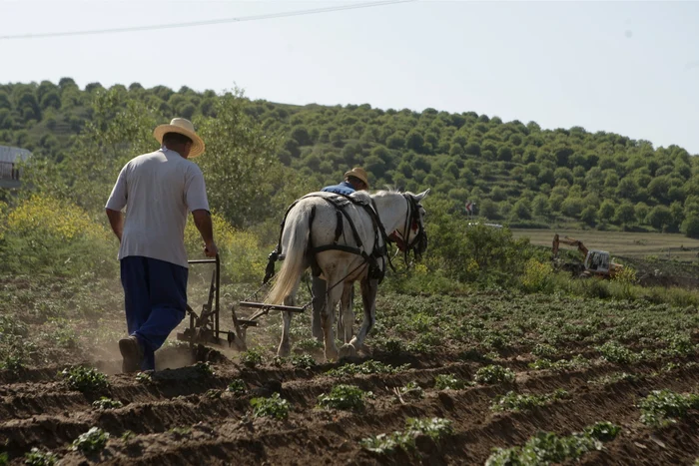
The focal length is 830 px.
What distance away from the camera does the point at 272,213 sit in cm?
4212

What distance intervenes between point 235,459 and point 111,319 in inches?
316

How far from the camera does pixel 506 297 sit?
77.0ft

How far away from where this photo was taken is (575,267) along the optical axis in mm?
42125

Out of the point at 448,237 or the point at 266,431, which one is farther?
the point at 448,237

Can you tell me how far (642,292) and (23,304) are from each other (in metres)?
25.4

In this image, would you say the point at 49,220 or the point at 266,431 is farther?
the point at 49,220

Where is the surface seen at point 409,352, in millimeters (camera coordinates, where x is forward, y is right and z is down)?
(10570, 773, 1534)

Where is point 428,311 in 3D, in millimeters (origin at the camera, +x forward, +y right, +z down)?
(16844, 1619, 1609)

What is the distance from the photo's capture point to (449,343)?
12.5 meters

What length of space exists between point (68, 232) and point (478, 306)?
1079 centimetres

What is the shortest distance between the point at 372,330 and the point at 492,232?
22.2m

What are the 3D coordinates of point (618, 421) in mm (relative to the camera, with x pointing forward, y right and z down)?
(7734, 2520, 1767)

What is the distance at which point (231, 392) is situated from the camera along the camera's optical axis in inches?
259

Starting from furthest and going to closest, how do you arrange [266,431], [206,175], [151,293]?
[206,175]
[151,293]
[266,431]

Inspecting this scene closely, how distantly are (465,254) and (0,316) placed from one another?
23.5 meters

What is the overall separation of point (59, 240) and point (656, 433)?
16640 millimetres

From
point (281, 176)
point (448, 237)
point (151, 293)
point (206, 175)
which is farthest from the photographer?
point (281, 176)

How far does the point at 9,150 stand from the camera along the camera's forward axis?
204ft

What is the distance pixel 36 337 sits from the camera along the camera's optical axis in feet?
32.9

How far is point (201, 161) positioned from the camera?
39562 mm

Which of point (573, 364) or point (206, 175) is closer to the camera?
point (573, 364)

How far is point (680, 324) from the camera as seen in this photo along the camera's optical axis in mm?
18156
